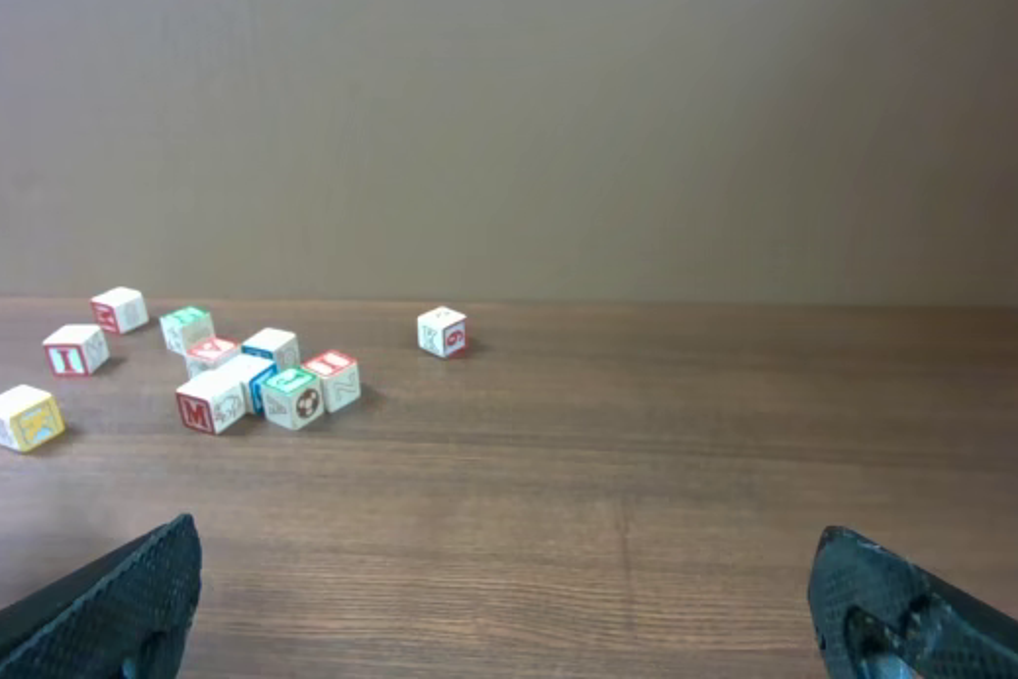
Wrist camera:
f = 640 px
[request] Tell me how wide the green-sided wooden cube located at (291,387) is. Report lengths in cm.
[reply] Close to 3.9 centimeters.
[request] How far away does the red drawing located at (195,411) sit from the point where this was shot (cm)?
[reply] Depth: 42.8 centimeters.
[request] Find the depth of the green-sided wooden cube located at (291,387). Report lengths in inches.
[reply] Close to 16.9 inches.
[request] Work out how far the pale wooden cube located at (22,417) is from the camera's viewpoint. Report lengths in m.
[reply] The pale wooden cube located at (22,417) sits about 0.407 meters away.
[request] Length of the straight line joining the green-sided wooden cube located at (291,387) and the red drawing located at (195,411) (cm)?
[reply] Somewhere around 6.7 centimeters.
